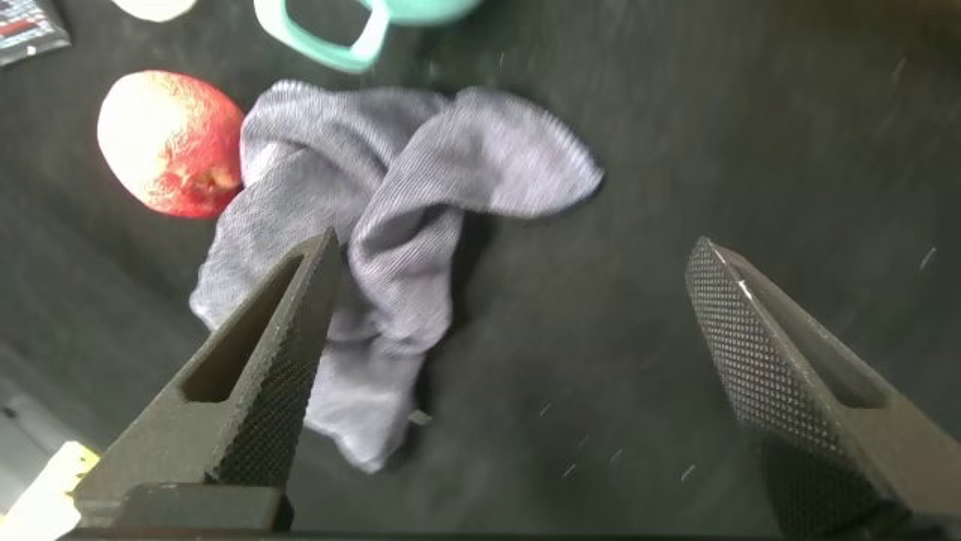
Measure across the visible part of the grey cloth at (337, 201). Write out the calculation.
Real span ≈ 12.3 cm
Edge pixels: (243, 129), (448, 286)
Span in the image = √((448 − 243)² + (286 − 129)²) = 258 px
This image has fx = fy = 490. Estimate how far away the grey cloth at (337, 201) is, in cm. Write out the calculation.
Depth = focal length × real span / span in the image = 490 × 12.3 / 258 = 23.4 cm
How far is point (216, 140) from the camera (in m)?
0.238
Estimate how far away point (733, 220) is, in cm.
20.5
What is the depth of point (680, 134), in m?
0.207
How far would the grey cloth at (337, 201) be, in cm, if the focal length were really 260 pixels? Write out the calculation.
Depth = focal length × real span / span in the image = 260 × 12.3 / 258 = 12.4 cm
